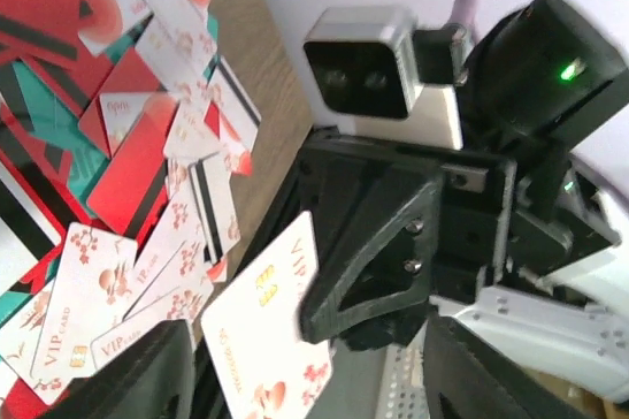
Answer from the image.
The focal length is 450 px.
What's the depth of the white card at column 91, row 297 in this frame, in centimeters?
27.3
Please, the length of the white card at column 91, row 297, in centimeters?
8.6
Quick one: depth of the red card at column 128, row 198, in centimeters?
30.7
